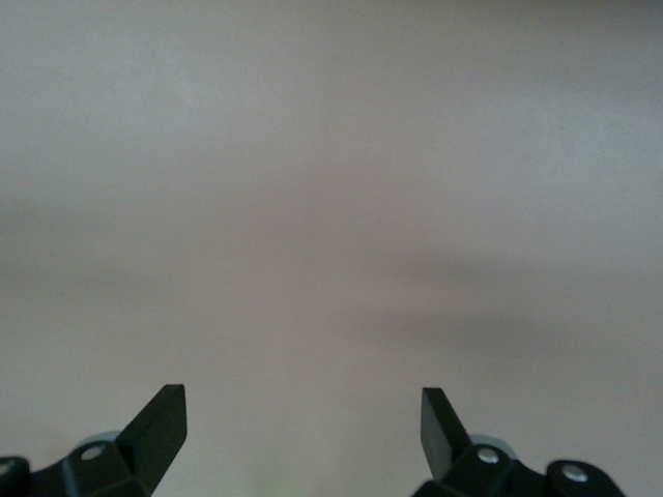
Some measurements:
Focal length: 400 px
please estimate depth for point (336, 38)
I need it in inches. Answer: The depth is 19.3 inches.
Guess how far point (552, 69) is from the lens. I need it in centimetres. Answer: 50.4 centimetres, roughly.
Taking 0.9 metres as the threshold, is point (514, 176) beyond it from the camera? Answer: no
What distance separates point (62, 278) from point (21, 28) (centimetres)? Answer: 31.4 centimetres or so.
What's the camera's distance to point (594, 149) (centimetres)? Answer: Looks like 52.7 centimetres.
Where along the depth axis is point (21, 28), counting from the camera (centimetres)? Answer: Somewhere near 48.1 centimetres.
